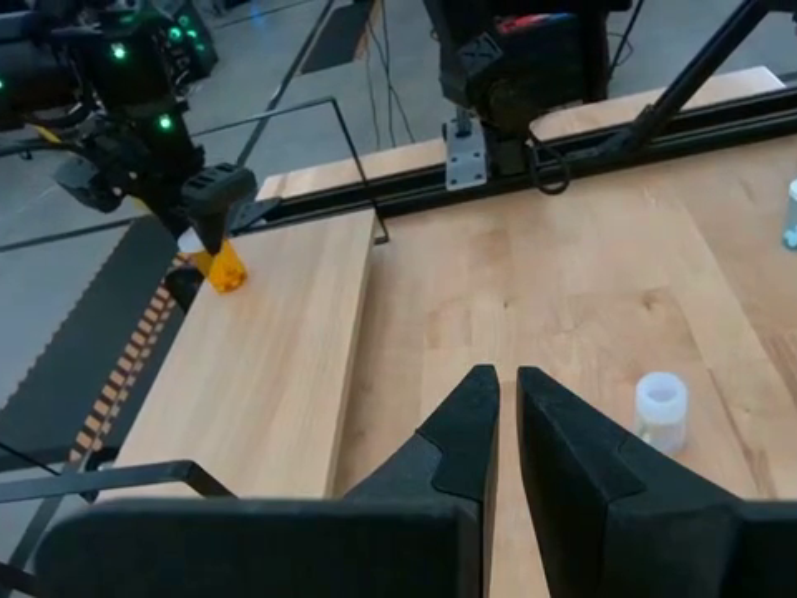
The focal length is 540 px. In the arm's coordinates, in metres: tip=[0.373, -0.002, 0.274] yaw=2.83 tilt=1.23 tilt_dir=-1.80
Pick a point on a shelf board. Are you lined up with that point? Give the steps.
Shelf board: at (276, 351)
Spot straight below the gripper: below the image
Error right in the image: about -0.228 m
Error up in the image: about 0.275 m
Image right, in the arm's axes = (cos(yaw), sin(yaw)) = (cos(2.83), sin(2.83)) = (-0.952, 0.307)
Image up, in the arm's axes = (-sin(yaw), cos(yaw)) = (-0.307, -0.952)
Move = error right * image right + error up * image up = -0.228 * (-0.952, 0.307) + 0.275 * (-0.307, -0.952) = (0.133, -0.332) m
Goal = tip + move = (0.373, -0.002) + (0.133, -0.332) = (0.506, -0.334) m
Distance to move = sqrt(0.133^2 + (-0.332)^2) = 0.358 m
Lined up (within 0.02 m)? 0.358 >= 0.02, so no
